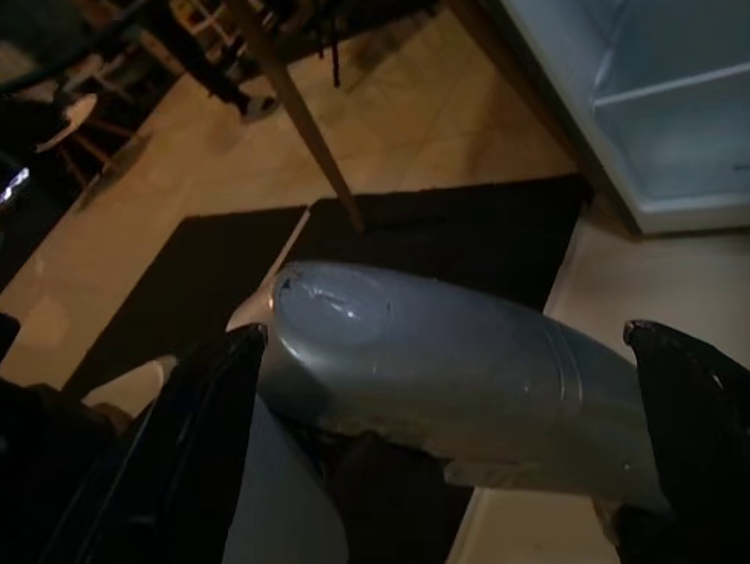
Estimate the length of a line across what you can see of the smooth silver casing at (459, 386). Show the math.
Physical size ≈ 8.7 cm
Edges: (436, 456), (489, 296)
Apparent size = sqrt((489 - 436)^2 + (456 - 296)^2) = 169 px
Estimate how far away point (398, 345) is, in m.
0.288
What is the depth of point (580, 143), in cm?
87.1
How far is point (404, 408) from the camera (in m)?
0.283
